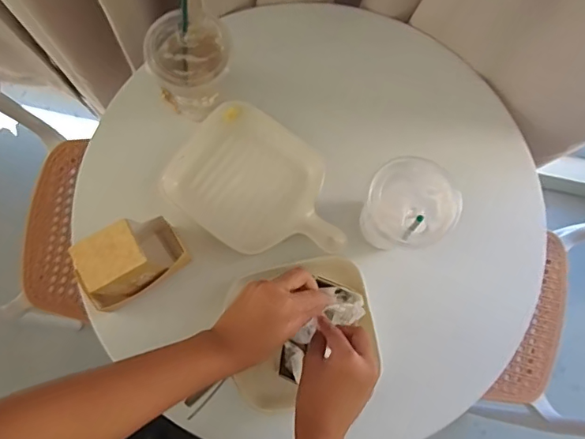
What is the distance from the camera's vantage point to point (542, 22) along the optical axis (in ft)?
1.794

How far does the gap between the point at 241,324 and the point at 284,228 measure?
0.617 feet

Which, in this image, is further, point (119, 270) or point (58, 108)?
point (58, 108)

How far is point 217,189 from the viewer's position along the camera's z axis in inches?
24.04

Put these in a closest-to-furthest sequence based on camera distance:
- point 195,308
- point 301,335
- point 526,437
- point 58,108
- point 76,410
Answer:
1. point 76,410
2. point 301,335
3. point 195,308
4. point 526,437
5. point 58,108

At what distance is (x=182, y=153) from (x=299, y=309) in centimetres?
26.4

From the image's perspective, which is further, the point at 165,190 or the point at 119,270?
the point at 165,190

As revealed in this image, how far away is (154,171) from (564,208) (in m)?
1.109

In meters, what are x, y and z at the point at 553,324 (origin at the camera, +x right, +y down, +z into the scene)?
(0.445, 0.181, 0.861)

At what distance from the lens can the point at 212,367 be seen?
42.0 centimetres

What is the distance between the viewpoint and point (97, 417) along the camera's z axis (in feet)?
1.159

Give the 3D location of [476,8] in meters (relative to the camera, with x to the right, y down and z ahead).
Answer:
(0.208, -0.240, 0.575)

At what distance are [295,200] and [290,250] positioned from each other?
0.068m

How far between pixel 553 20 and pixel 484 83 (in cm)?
13.5

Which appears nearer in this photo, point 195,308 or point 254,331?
point 254,331

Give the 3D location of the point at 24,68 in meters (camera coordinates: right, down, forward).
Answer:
(-0.593, -0.334, 1.053)

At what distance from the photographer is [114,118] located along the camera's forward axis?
0.622 m

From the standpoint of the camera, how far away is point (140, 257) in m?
0.474

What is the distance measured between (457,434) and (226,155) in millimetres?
925

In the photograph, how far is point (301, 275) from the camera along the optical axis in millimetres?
456

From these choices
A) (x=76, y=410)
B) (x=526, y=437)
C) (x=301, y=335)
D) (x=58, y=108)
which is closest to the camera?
(x=76, y=410)

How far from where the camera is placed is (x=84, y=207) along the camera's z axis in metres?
0.612

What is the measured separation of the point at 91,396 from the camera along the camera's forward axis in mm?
356
